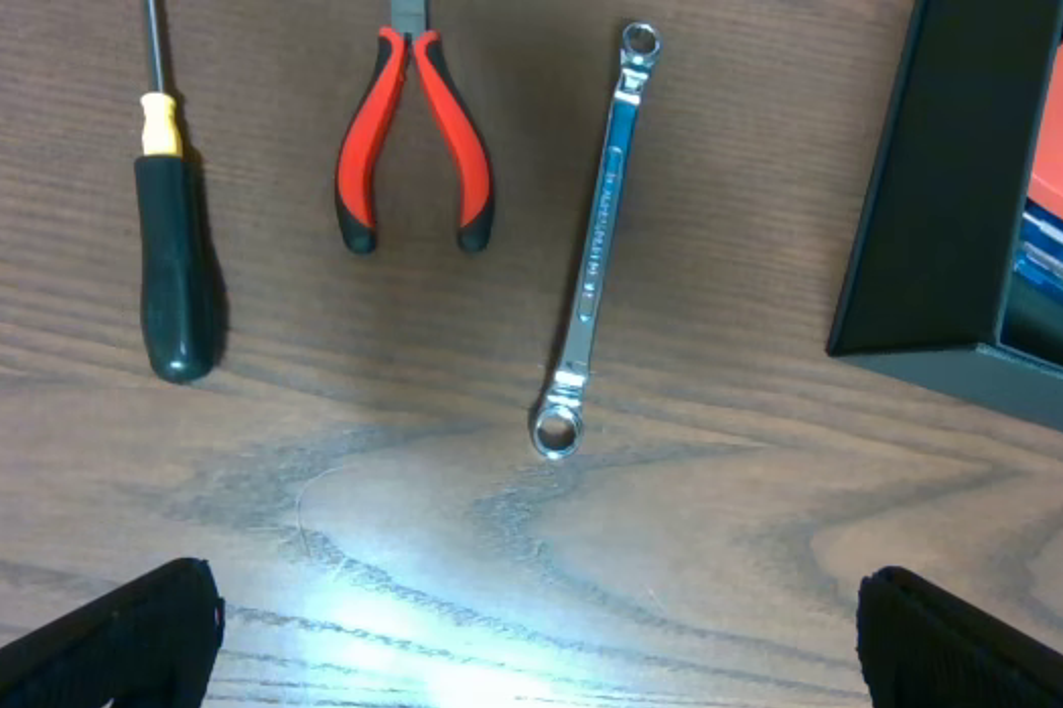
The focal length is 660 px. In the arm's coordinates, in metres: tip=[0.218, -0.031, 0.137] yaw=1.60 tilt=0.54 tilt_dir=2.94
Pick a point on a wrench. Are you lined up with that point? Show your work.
Wrench: pixel (558, 414)
Spot straight below the gripper: (483, 486)
Gap right in the image ~ 0.027 m
Gap up in the image ~ 0.026 m
Image right, in the arm's axes = (cos(yaw), sin(yaw)) = (cos(1.60), sin(1.60)) = (-0.029, 1.000)
Image up, in the arm's axes = (-sin(yaw), cos(yaw)) = (-1.000, -0.029)
Move = gap right * image right + gap up * image up = 0.027 * (-0.029, 1.000) + 0.026 * (-1.000, -0.029) = (-0.027, 0.026) m
New position = tip + move = (0.218, -0.031) + (-0.027, 0.026) = (0.191, -0.005) m
Distance to move = sqrt((-0.027)**2 + 0.026**2) = 0.037 m
Lined up (within 0.02 m)? 0.037 >= 0.02, so no
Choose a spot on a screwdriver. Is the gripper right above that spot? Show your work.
Screwdriver: pixel (179, 264)
Spot straight below the gripper: (483, 486)
Gap right in the image ~ -0.102 m
Gap up in the image ~ 0.073 m
Image right, in the arm's axes = (cos(yaw), sin(yaw)) = (cos(1.60), sin(1.60)) = (-0.029, 1.000)
Image up, in the arm's axes = (-sin(yaw), cos(yaw)) = (-1.000, -0.029)
Move = gap right * image right + gap up * image up = -0.102 * (-0.029, 1.000) + 0.073 * (-1.000, -0.029) = (-0.070, -0.104) m
New position = tip + move = (0.218, -0.031) + (-0.070, -0.104) = (0.148, -0.135) m
Distance to move = sqrt((-0.070)**2 + (-0.104)**2) = 0.125 m
Lined up (within 0.02 m)? 0.125 >= 0.02, so no
